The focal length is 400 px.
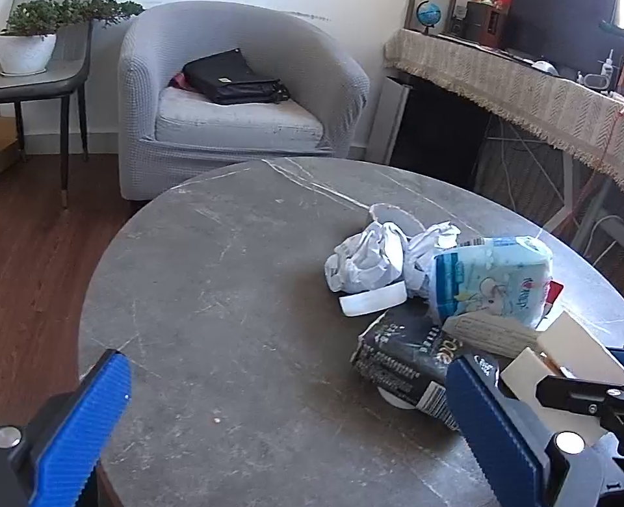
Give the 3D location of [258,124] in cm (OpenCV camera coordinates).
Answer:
(-14.2, -34.7, 102.9)

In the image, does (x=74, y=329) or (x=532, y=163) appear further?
(x=532, y=163)

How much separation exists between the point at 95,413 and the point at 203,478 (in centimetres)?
7.8

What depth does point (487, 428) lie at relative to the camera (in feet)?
0.275

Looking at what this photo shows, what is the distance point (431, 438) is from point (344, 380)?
2.16 inches

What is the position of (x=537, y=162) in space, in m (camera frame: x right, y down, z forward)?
(0.907, -0.355, 1.384)

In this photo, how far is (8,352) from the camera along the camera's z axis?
657 millimetres

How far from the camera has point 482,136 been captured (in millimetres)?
1623

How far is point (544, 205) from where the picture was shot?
135.2 cm

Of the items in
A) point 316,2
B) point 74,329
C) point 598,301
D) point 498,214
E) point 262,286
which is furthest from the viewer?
point 316,2

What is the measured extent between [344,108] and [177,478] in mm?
1064

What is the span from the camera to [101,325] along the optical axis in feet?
0.629

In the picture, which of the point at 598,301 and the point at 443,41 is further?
the point at 443,41

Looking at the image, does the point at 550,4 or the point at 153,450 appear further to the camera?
the point at 550,4

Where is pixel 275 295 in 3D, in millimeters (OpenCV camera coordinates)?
(-22, 26, 244)

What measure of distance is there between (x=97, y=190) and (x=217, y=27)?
2.410 ft

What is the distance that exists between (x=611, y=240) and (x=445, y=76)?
2.635ft

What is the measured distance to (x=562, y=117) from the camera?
2.748 feet

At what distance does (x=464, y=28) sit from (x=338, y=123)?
0.979m

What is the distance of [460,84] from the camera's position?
3.991 ft

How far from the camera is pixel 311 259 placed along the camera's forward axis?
28.2 centimetres

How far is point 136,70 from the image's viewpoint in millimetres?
819

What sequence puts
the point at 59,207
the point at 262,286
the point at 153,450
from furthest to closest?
1. the point at 59,207
2. the point at 262,286
3. the point at 153,450
